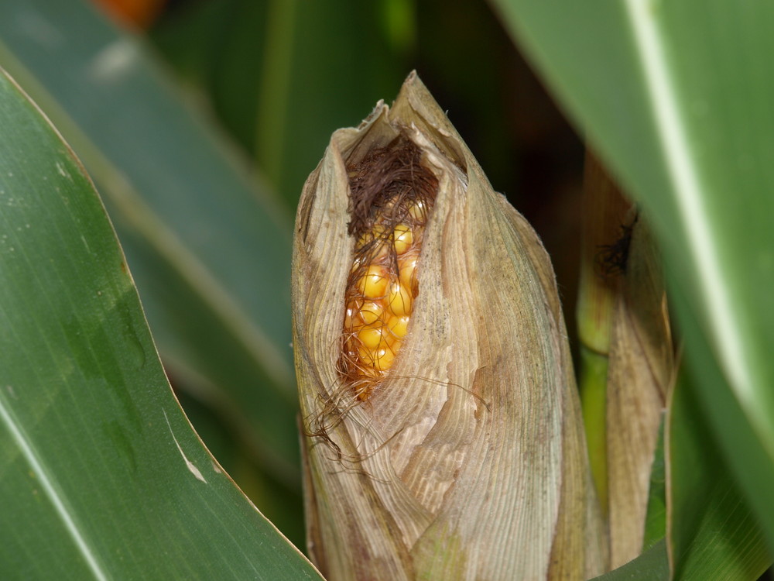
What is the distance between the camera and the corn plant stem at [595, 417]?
Somewhere near 35.0 cm.
